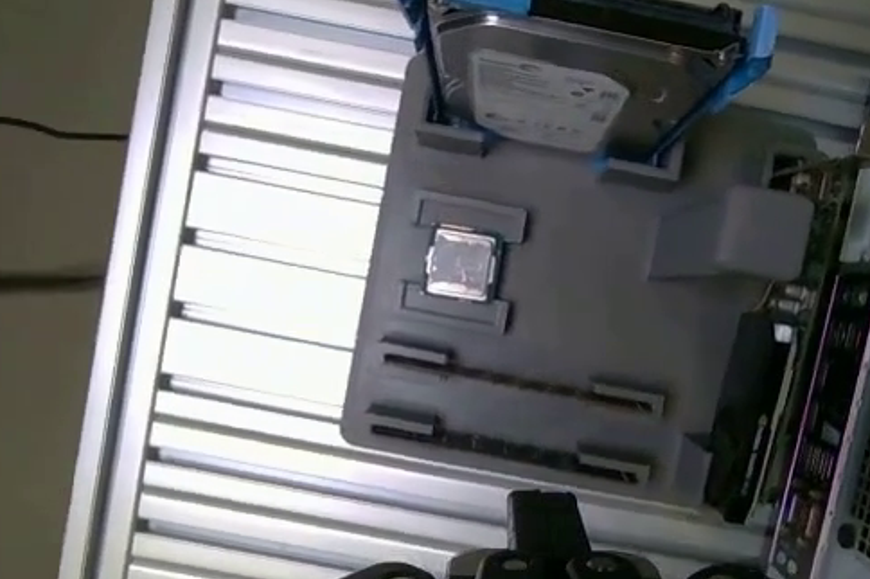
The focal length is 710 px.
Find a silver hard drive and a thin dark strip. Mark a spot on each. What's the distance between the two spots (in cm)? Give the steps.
Silver hard drive: at (572, 87), depth ~ 26.3 cm
Thin dark strip: at (518, 382), depth ~ 36.6 cm
Gap in the image plane ~ 11.9 cm
Depth gap = 36.6 - 26.3 = 10.3 cm
Straight-line distance = sqrt(gap in the image plane**2 + depth gap**2) = sqrt(11.9**2 + 10.3**2) = 15.7 cm
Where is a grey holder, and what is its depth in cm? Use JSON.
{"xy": [545, 333], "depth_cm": 36.7}
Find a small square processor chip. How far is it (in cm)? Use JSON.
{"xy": [464, 263], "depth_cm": 35.4}
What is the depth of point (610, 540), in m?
0.382
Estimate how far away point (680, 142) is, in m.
0.328
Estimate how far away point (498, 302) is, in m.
0.358
